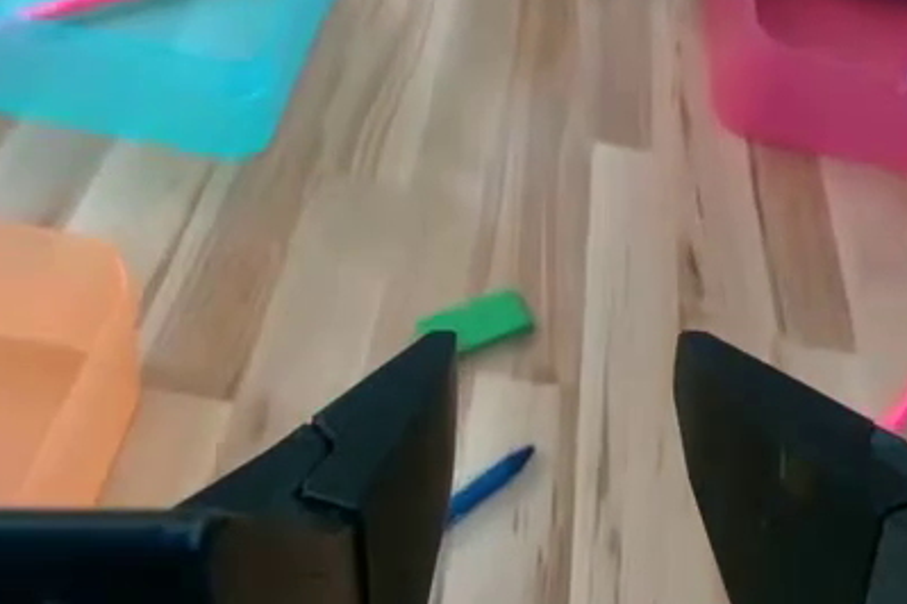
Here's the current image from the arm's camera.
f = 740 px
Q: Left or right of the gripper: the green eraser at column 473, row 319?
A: left
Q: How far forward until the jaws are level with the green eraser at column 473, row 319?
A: 18.6cm
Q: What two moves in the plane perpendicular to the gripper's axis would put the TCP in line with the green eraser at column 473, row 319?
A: 2.7cm left / 8.2cm down
